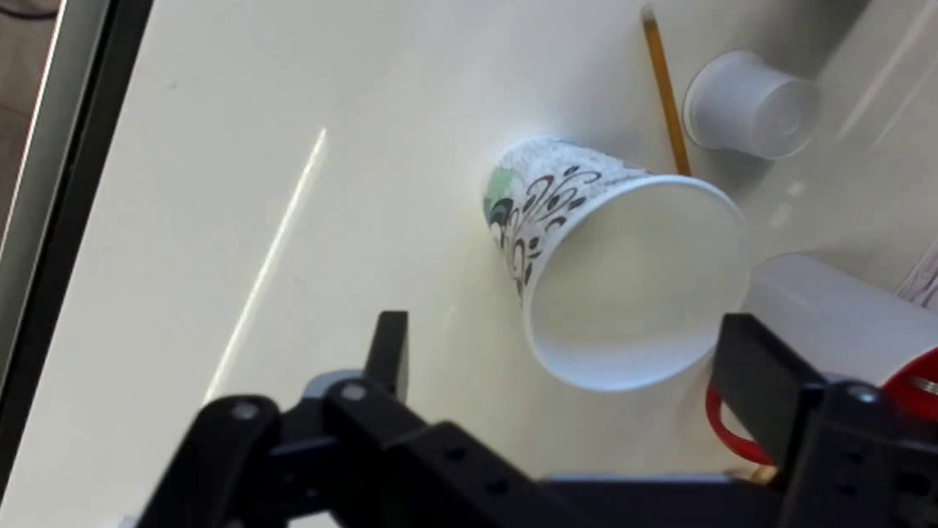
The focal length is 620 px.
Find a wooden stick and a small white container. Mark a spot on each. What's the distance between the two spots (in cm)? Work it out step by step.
Wooden stick: pixel (657, 51), depth ~ 29.8 cm
Small white container: pixel (750, 106), depth ~ 27.2 cm
Gap in the image plane ~ 4.6 cm
Depth gap = 29.8 - 27.2 = 2.6 cm
Straight-line distance = sqrt(gap in the image plane**2 + depth gap**2) = sqrt(4.6**2 + 2.6**2) = 5.3 cm
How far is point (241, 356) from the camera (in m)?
0.332
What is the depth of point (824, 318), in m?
0.310
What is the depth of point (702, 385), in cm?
40.3
